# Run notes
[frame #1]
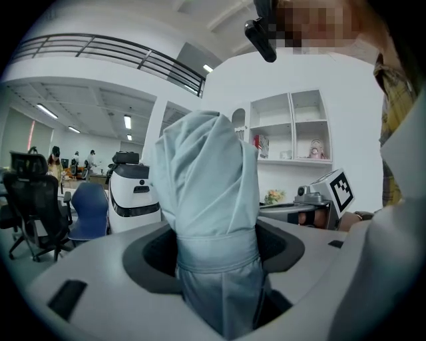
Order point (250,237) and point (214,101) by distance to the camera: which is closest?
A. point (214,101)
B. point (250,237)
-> B. point (250,237)
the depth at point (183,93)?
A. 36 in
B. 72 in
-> B. 72 in
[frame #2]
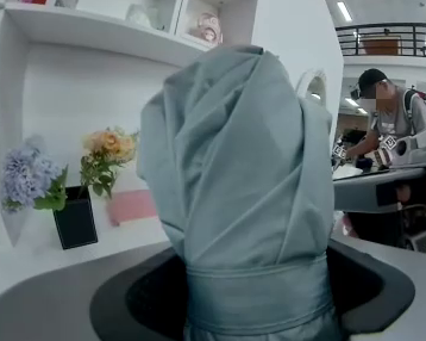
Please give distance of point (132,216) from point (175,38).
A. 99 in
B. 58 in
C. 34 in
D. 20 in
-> D. 20 in
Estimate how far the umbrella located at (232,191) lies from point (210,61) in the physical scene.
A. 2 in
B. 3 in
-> B. 3 in
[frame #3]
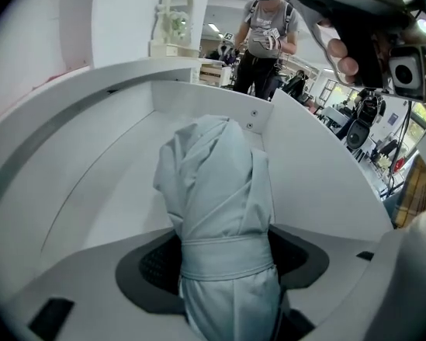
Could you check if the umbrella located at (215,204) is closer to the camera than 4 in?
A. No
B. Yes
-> B. Yes
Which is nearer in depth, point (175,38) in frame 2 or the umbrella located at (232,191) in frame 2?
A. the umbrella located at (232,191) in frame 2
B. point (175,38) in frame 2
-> A. the umbrella located at (232,191) in frame 2
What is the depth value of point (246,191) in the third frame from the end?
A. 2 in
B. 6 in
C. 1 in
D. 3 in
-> D. 3 in
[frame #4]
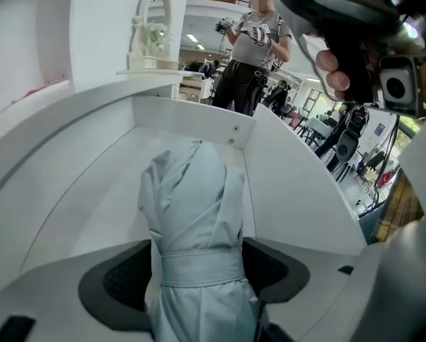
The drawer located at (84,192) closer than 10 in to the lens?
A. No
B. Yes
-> B. Yes
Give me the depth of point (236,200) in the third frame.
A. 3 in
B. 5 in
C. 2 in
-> A. 3 in
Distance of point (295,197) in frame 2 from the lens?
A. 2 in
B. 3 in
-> B. 3 in
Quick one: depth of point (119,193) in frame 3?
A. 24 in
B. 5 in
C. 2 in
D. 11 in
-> B. 5 in
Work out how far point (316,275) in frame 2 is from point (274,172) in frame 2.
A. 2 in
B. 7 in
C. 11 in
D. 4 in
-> A. 2 in
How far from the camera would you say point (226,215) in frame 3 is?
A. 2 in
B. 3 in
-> B. 3 in
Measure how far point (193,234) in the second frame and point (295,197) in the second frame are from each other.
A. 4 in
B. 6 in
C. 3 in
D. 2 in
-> D. 2 in
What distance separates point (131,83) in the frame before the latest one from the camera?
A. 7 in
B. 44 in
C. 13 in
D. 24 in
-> A. 7 in
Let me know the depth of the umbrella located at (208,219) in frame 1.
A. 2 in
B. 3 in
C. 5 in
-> B. 3 in
